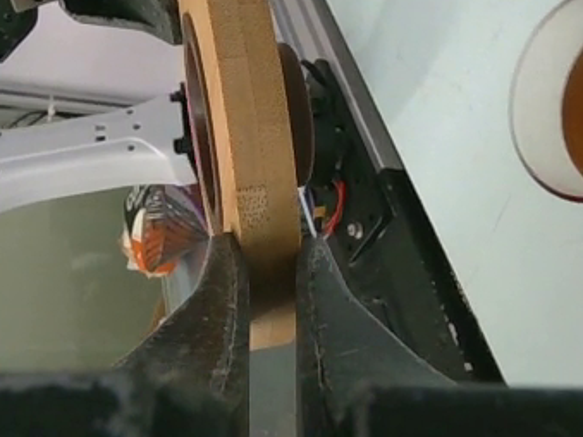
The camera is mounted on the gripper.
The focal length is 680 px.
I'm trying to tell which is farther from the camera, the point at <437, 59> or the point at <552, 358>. Probably the point at <437, 59>.
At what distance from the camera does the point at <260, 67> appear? About 4.9 inches.
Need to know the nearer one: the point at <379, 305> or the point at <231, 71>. The point at <231, 71>, by the look of it.
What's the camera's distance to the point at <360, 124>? The camera is 22.8 inches from the point at <360, 124>.
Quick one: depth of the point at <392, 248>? Approximately 20.9 inches.
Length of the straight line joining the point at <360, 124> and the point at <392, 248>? ~4.6 inches
